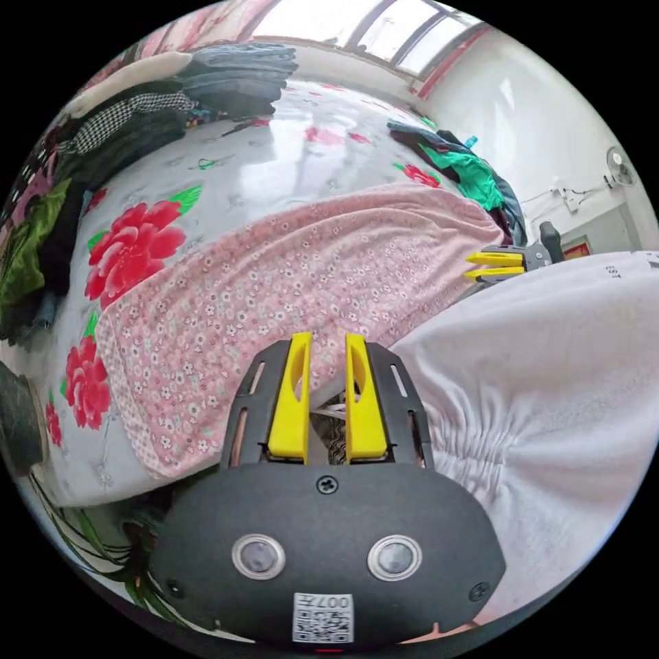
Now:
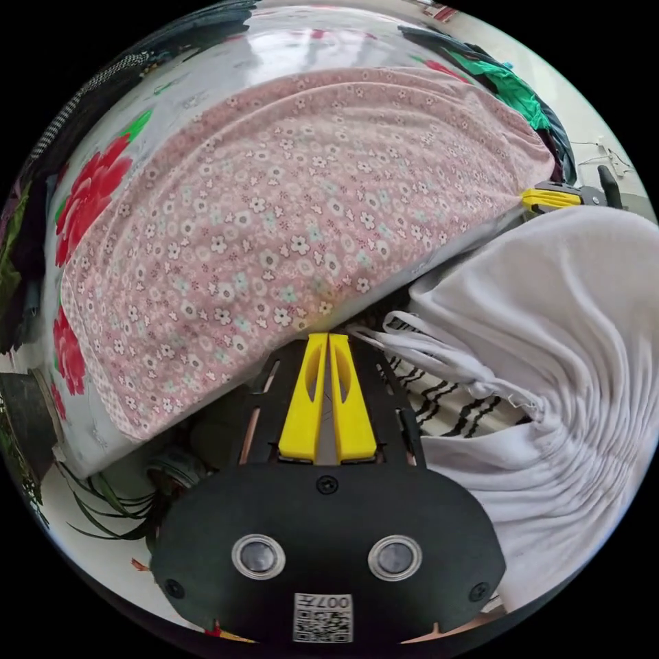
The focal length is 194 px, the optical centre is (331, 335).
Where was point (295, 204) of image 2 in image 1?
[311, 308]
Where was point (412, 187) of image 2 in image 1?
[380, 290]
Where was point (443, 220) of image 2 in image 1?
[403, 305]
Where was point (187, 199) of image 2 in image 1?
[240, 294]
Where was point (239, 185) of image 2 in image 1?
[276, 293]
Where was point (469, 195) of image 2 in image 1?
[421, 283]
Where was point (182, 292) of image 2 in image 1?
[234, 358]
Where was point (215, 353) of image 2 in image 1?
hidden
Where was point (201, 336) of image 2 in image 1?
hidden
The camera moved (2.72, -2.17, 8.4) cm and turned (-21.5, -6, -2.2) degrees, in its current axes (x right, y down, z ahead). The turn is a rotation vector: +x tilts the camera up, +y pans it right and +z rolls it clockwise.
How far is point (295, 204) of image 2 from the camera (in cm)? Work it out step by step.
Match in image 1: (311, 308)
Lens distortion: too large to triangulate
Depth by eye ~ 11.9 cm
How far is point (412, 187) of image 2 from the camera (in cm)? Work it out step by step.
Match in image 1: (380, 290)
Lens distortion: too large to triangulate
Depth by eye ~ 12.9 cm
